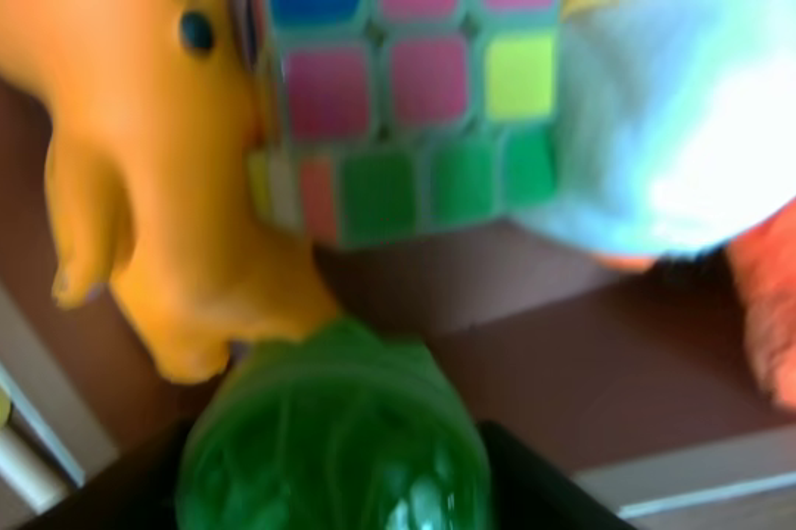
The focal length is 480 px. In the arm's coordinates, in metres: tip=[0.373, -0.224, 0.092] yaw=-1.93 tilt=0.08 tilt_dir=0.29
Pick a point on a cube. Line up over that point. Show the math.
Cube: pixel (410, 118)
Where the gripper would land: (348, 259)
Gap right in the picture ≈ 0.012 m
Gap up in the picture ≈ 0.060 m
Picture right, in the arm's axes = (cos(yaw), sin(yaw)) = (cos(-1.93), sin(-1.93)) = (-0.352, -0.936)
Picture up, in the arm's axes = (-sin(yaw), cos(yaw)) = (0.936, -0.352)
Move = gap right × picture right + gap up × picture up = 0.012 × (-0.352, -0.936) + 0.060 × (0.936, -0.352) = (0.052, -0.032) m
New position = tip + move = (0.373, -0.224) + (0.052, -0.032) = (0.425, -0.256) m
Distance to move = √(0.052² + (-0.032)²) = 0.061 m
Lined up before moving (within 0.02 m)? 0.061 ≥ 0.02, so no
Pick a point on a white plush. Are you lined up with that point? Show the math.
White plush: pixel (690, 118)
Where the gripper would land: (348, 259)
Gap right in the picture ≈ 0.062 m
Gap up in the picture ≈ 0.061 m
Picture right, in the arm's axes = (cos(yaw), sin(yaw)) = (cos(-1.93), sin(-1.93)) = (-0.352, -0.936)
Picture up, in the arm's axes = (-sin(yaw), cos(yaw)) = (0.936, -0.352)
Move = gap right × picture right + gap up × picture up = 0.062 × (-0.352, -0.936) + 0.061 × (0.936, -0.352) = (0.035, -0.080) m
New position = tip + move = (0.373, -0.224) + (0.035, -0.080) = (0.408, -0.304) m
Distance to move = √(0.035² + (-0.080)²) = 0.087 m
Lined up (within 0.02 m)? 0.087 ≥ 0.02, so no
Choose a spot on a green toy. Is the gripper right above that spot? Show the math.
Green toy: pixel (329, 429)
Where the gripper would land: (348, 259)
Gap right in the picture ≈ 0.000 m
Gap up in the picture ≈ 0.017 m, ignoring height (the point only appears below the landing spot because of the viewpoint)
Picture right, in the arm's axes = (cos(yaw), sin(yaw)) = (cos(-1.93), sin(-1.93)) = (-0.352, -0.936)
Picture up, in the arm's axes = (-sin(yaw), cos(yaw)) = (0.936, -0.352)
Move = gap right × picture right + gap up × picture up = 0.000 × (-0.352, -0.936) + 0.017 × (0.936, -0.352) = (0.016, -0.006) m
New position = tip + move = (0.373, -0.224) + (0.016, -0.006) = (0.389, -0.230) m
Distance to move = √(0.016² + (-0.006)²) = 0.017 m
Lined up (within 0.02 m)? 0.017 < 0.02, so yes
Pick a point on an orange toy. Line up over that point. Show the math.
Orange toy: pixel (161, 193)
Where the gripper would land: (348, 259)
Gap right in the picture ≈ -0.043 m
Gap up in the picture ≈ 0.040 m
Picture right, in the arm's axes = (cos(yaw), sin(yaw)) = (cos(-1.93), sin(-1.93)) = (-0.352, -0.936)
Picture up, in the arm's axes = (-sin(yaw), cos(yaw)) = (0.936, -0.352)
Move = gap right × picture right + gap up × picture up = -0.043 × (-0.352, -0.936) + 0.040 × (0.936, -0.352) = (0.053, 0.026) m
New position = tip + move = (0.373, -0.224) + (0.053, 0.026) = (0.426, -0.198) m
Distance to move = √(0.053² + 0.026²) = 0.059 m
Lined up before moving (within 0.02 m)? 0.059 ≥ 0.02, so no
